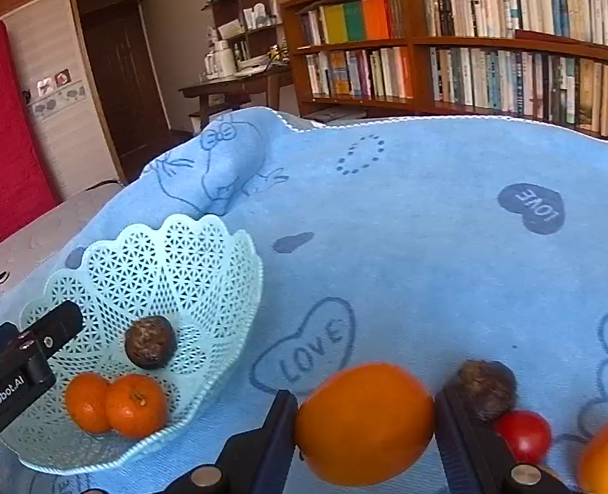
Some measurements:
Is the gap between the camera and pixel 414,0 smaller than 80 in? Reply YES or NO. YES
Pick the farther one: pixel 261,91 or pixel 367,134. Pixel 261,91
whats closer to the camera pixel 497,10 or pixel 80,73 Pixel 497,10
From the camera, how far is pixel 492,172? Approx. 14.5 in
What's the 3D distance pixel 492,172 to pixel 497,10? Approx. 39.6 in
Camera distance of pixel 367,242? Approx. 12.6 in
